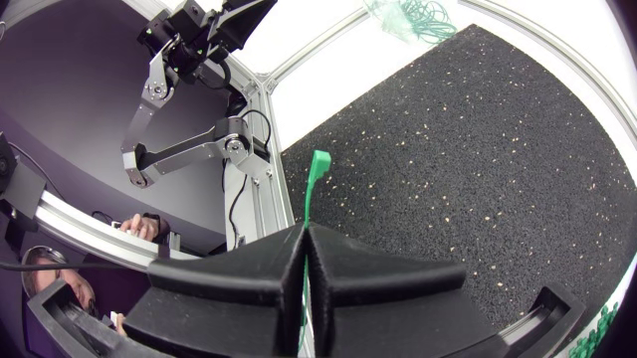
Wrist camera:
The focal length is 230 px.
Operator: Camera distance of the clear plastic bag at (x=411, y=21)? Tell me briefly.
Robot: The depth is 36.0 cm.
